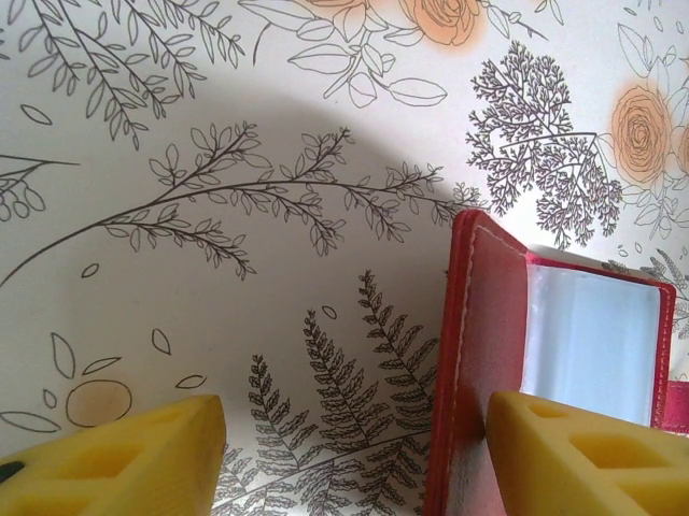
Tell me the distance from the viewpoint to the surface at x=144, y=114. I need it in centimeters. 9.5 centimeters
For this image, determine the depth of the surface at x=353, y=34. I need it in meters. 0.116 meters
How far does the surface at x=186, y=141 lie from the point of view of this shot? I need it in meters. 0.099 meters
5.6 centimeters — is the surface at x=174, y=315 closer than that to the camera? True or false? false
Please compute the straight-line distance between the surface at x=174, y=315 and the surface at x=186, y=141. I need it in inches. 1.6 inches
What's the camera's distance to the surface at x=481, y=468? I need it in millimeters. 89 millimeters
